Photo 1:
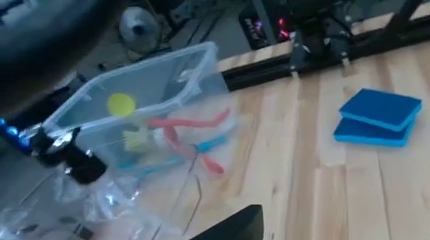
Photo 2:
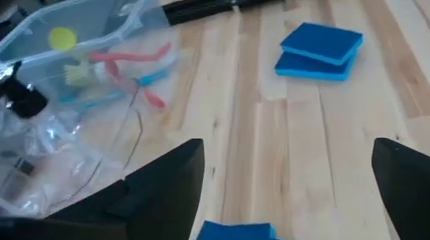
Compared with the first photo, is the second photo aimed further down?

yes

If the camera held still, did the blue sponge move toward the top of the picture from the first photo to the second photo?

yes

